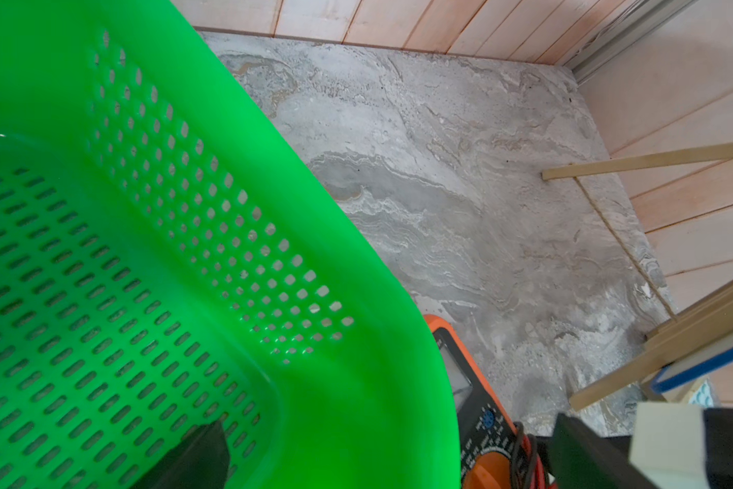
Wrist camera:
How does the arm need to move the fingertips, in the gripper frame, to reach the multimeter at [488, 452]? Give it in mm.
62 mm right, 123 mm down and 74 mm forward to reach the multimeter at [488, 452].

How far off are the gripper fingertips from the basket at [145, 284]? Give it in mm.
138 mm, roughly.

